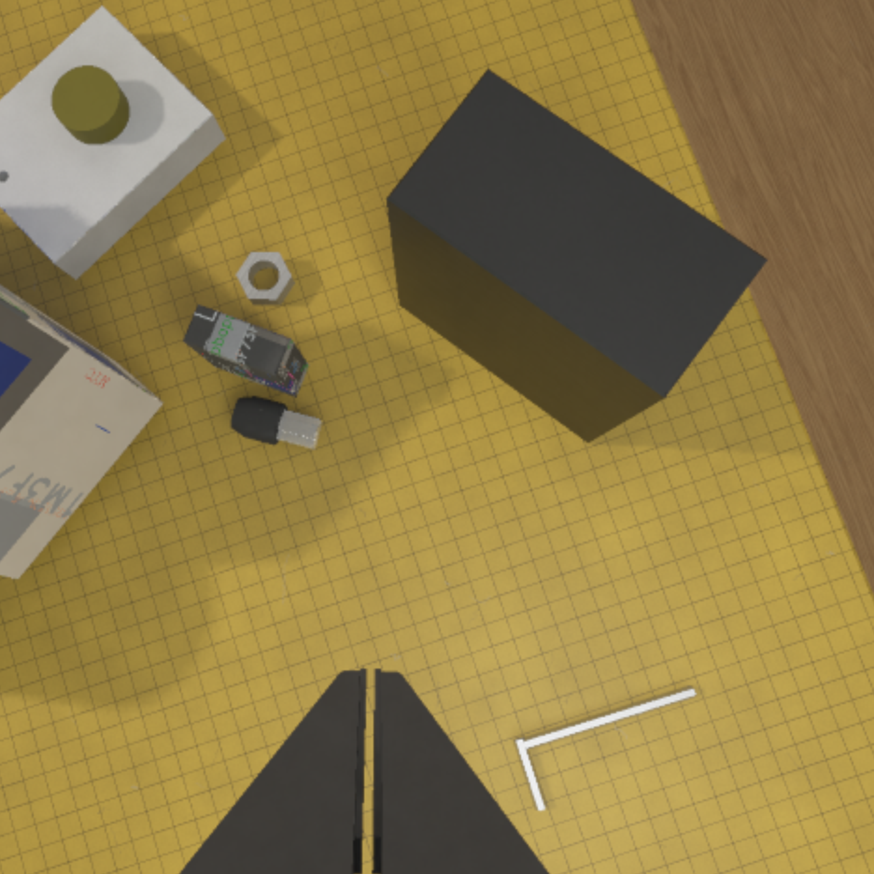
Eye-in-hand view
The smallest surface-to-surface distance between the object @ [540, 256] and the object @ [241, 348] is 1.7 inches.
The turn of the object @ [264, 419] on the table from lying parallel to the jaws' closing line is 14°.
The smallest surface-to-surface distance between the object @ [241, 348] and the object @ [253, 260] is 0.6 inches.
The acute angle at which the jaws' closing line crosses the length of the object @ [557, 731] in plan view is 19°.
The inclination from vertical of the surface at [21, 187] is 90°.
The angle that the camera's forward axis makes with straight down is 6°.
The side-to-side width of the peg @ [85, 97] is 1.0 inches.
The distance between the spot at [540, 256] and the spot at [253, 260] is 5.9 inches.
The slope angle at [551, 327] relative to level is 89°.
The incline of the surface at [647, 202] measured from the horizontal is 0°.
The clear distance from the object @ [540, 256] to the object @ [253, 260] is 1.7 inches.
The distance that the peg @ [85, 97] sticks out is 0.5 inches.
